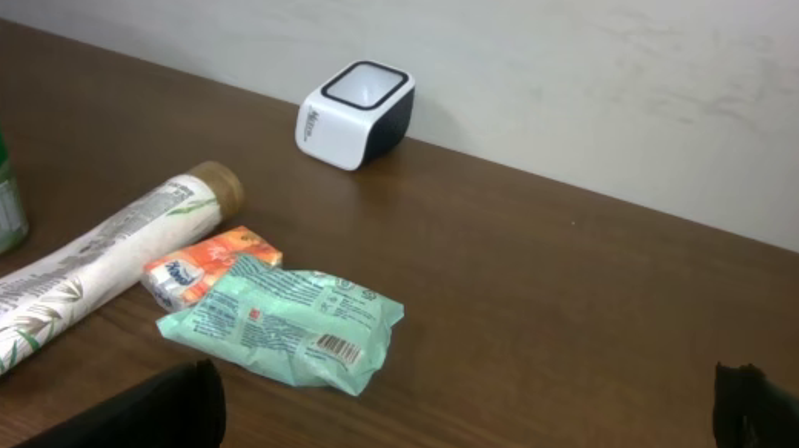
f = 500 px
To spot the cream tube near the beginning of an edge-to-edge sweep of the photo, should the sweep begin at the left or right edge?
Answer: Left.
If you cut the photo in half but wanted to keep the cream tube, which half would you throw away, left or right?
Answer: Right.
